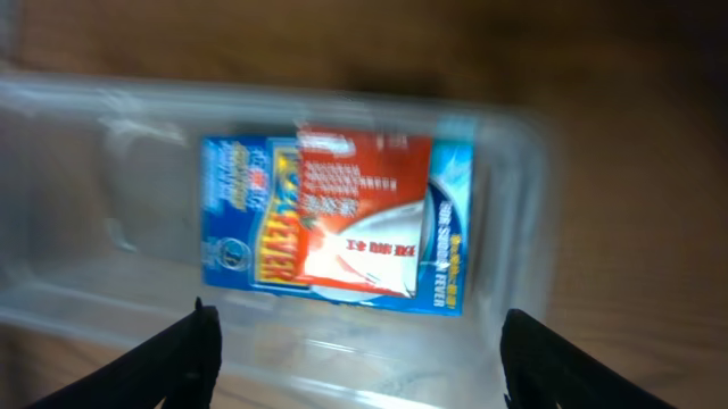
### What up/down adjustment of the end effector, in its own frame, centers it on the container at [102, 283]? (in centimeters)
11.9 centimeters down

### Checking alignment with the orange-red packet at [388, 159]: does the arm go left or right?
Right

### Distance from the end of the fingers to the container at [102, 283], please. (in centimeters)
~30.6 centimeters

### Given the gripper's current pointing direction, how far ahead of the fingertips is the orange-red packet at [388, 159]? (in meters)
~0.115 meters

